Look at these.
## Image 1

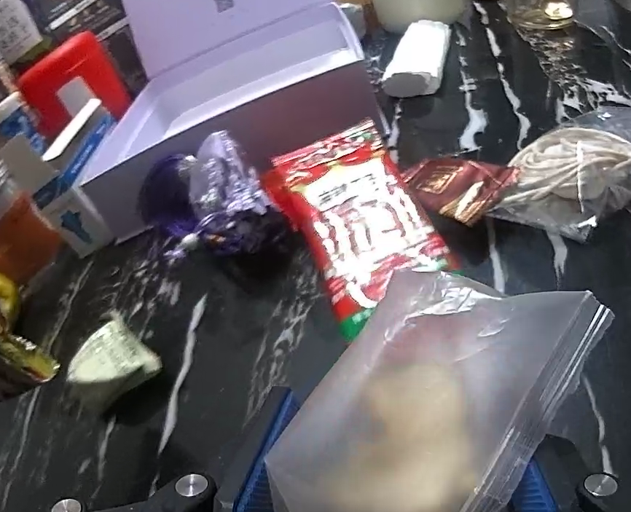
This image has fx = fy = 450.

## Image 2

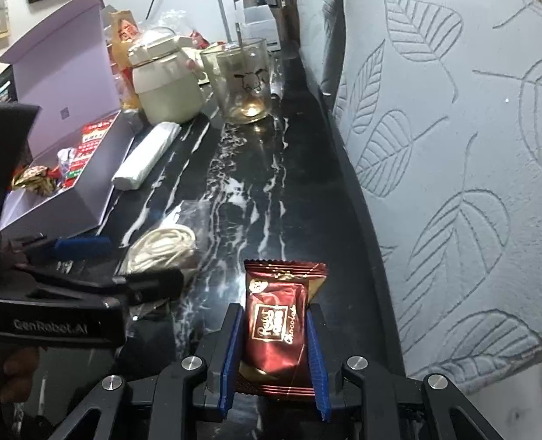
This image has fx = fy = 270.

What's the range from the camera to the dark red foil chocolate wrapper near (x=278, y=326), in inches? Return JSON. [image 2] {"estimate_in": 4.3}
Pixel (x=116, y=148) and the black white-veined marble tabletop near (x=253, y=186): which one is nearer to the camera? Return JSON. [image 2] {"estimate": "black white-veined marble tabletop near (x=253, y=186)"}
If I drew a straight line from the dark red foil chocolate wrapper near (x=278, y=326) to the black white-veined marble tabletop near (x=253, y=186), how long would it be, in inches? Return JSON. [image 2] {"estimate_in": 6.5}
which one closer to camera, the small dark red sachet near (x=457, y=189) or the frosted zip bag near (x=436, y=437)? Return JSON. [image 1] {"estimate": "frosted zip bag"}
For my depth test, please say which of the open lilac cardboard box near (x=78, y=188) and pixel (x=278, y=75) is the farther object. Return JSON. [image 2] {"estimate": "pixel (x=278, y=75)"}
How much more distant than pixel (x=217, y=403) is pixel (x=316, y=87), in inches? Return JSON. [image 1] {"estimate_in": 3.0}
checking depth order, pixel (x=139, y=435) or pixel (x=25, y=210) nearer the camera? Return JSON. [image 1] {"estimate": "pixel (x=139, y=435)"}
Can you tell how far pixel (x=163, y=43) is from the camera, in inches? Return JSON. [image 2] {"estimate_in": 11.7}
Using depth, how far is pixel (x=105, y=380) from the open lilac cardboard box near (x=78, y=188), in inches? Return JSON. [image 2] {"estimate_in": 9.4}
